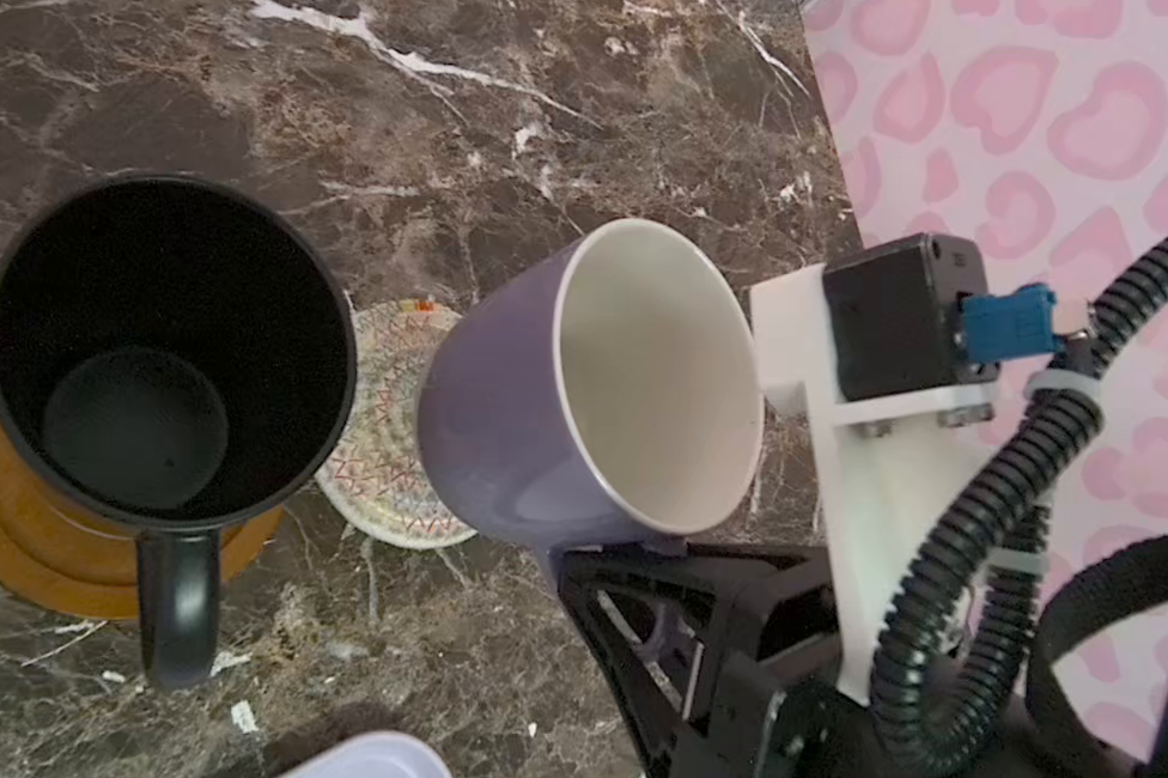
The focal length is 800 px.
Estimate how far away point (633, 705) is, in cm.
22.4
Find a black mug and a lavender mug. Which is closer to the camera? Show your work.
Black mug: at (171, 352), depth ≈ 29.0 cm
Lavender mug: at (554, 466), depth ≈ 21.6 cm
Depths: 21.6 < 29.0
Closer to the camera: lavender mug
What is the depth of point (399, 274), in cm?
37.5
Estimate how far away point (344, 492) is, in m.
0.326
